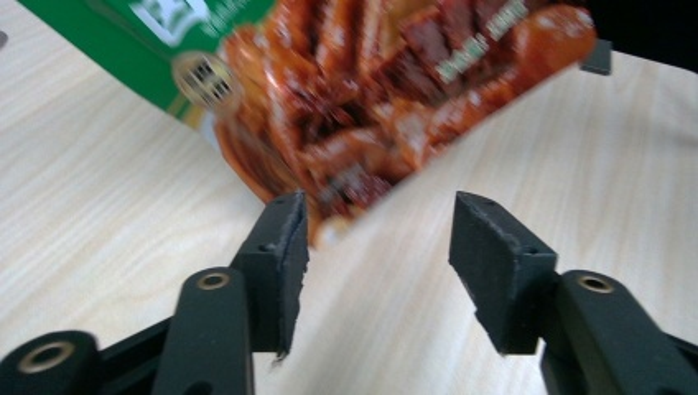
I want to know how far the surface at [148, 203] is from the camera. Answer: approximately 0.195 m
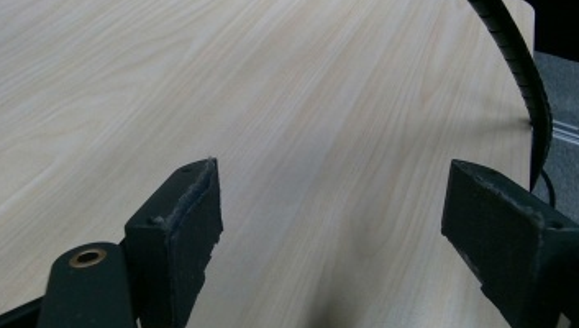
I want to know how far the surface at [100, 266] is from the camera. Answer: approximately 0.065 m
